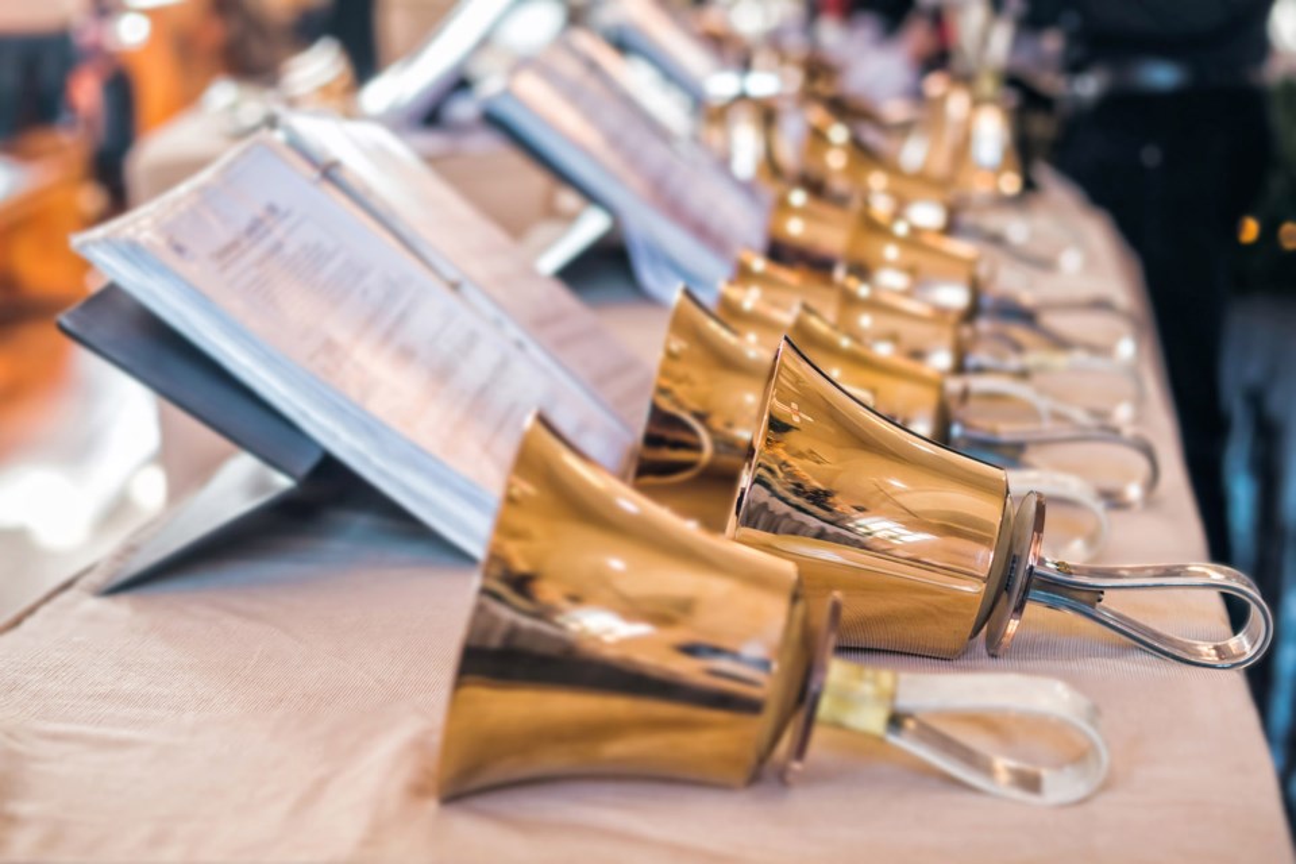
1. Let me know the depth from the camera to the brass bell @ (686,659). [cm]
The camera is 72.9cm from the brass bell @ (686,659).
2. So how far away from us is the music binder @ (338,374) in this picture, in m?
0.957m from the camera.
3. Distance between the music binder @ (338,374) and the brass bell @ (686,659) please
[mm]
Somewhere around 303mm.
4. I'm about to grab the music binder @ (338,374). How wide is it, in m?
Close to 0.289m.
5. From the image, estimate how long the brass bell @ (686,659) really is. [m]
About 0.241m.
